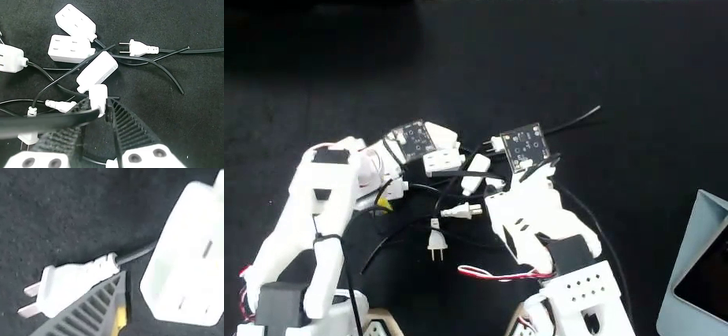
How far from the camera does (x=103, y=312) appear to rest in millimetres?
107

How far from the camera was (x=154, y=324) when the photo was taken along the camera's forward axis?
0.524 feet

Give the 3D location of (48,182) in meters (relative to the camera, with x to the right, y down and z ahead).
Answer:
(-0.029, -0.033, 0.158)

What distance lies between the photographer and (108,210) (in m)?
0.15

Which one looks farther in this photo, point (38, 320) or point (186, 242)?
point (38, 320)

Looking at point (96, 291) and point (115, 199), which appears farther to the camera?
point (115, 199)

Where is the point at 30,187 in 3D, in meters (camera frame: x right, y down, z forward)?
(-0.039, -0.031, 0.162)

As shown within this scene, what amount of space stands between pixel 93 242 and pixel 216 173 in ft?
0.21

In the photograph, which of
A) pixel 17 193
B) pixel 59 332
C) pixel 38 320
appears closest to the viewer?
pixel 59 332

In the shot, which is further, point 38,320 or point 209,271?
point 38,320

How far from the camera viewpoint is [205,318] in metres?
0.12

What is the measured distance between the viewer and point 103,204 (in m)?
0.15

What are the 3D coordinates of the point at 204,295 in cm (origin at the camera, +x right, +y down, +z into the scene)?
(3.3, 1.5, 11.6)

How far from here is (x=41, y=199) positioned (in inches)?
6.38

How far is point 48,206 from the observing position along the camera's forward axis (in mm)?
162

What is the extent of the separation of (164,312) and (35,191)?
87 millimetres

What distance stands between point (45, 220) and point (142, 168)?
56mm

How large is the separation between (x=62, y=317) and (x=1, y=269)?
9.4 centimetres

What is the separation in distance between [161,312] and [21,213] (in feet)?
0.30

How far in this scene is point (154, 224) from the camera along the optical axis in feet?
0.47

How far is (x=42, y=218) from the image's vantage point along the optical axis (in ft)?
0.54

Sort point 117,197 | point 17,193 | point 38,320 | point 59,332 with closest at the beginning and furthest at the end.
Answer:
point 59,332, point 117,197, point 17,193, point 38,320

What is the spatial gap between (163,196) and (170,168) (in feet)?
0.04
